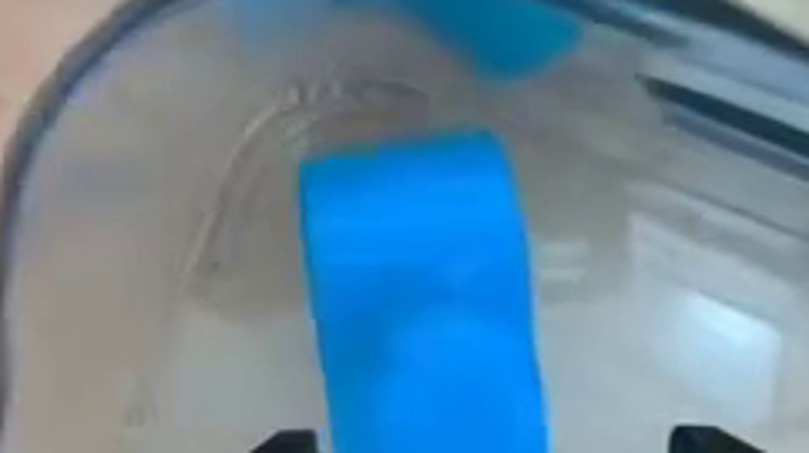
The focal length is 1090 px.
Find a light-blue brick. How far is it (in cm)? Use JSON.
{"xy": [434, 364], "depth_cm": 13.9}
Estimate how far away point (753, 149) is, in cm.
18.7
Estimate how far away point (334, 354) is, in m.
0.141
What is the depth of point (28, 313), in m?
0.190
